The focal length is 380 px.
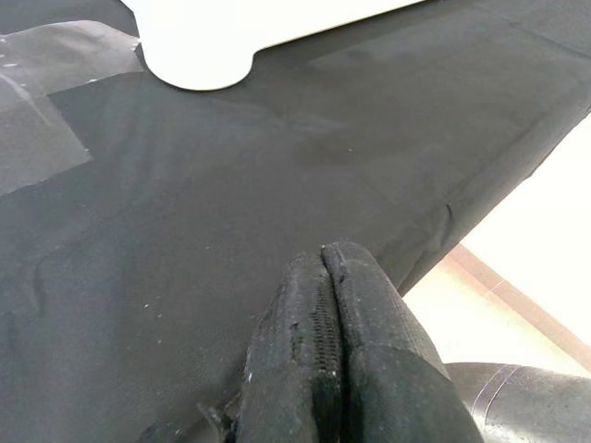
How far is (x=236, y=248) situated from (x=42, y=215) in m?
0.082

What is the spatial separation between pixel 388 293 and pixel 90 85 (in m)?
0.206

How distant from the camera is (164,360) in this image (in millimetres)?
130

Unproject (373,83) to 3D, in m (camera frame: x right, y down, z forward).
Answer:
(0.052, -0.092, 0.249)

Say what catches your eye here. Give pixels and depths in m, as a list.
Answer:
- corner socket [199,55]: 0.199 m
- cloth [232,184]: 0.183 m

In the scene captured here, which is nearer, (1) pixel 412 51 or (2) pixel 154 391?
(2) pixel 154 391

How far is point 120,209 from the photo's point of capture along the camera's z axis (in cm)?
16.5

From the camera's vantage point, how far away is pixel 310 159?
7.91 inches

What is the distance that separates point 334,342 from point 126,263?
0.115 m

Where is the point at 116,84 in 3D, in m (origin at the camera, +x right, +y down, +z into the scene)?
(-0.100, -0.076, 0.208)

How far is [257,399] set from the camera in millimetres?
57

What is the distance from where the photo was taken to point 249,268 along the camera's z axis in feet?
0.519

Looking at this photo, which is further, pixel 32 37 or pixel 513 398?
pixel 513 398

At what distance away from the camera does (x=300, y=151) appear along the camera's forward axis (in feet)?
0.665

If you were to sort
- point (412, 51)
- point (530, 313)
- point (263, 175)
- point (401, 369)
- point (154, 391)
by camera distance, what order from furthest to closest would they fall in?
point (530, 313)
point (412, 51)
point (263, 175)
point (154, 391)
point (401, 369)

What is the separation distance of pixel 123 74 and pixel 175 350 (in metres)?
0.162

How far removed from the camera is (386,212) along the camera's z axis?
0.187 meters

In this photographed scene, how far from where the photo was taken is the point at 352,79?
246 millimetres
